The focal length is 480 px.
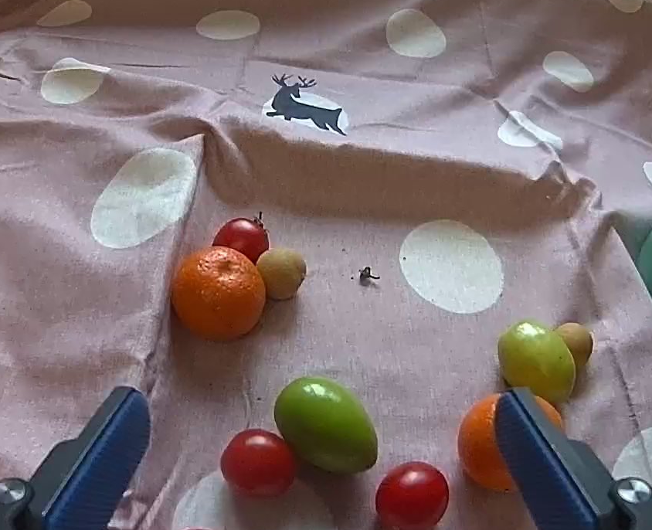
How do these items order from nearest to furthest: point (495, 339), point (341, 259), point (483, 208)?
point (495, 339) < point (341, 259) < point (483, 208)

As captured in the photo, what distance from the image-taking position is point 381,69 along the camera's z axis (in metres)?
0.424

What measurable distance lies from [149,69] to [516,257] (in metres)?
0.333

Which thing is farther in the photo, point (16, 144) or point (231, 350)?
point (16, 144)

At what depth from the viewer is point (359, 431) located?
0.171 m

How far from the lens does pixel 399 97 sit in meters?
0.397

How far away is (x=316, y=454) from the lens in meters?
0.168

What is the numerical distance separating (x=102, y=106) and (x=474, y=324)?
304 millimetres

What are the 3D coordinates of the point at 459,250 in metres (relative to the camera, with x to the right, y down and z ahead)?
(0.083, -0.009, 0.286)

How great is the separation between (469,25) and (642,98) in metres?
0.252

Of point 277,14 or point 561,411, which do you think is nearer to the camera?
point 561,411

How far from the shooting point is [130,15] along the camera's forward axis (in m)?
0.438

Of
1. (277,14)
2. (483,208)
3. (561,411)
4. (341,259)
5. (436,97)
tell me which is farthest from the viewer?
(277,14)

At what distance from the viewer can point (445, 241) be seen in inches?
11.41

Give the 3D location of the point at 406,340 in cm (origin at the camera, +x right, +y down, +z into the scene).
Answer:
(4.1, 3.8, 23.7)

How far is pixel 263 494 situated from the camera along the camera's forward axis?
16.1 centimetres

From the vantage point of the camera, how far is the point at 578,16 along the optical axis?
0.491 metres

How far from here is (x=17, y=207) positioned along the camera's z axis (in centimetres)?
23.9

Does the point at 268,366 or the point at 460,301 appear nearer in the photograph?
the point at 268,366

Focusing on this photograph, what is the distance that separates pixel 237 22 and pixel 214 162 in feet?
0.898

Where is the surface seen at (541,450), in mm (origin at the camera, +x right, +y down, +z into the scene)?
(45, 39, 87)

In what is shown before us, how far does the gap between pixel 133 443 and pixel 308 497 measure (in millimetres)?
97

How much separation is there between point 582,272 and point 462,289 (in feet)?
0.264
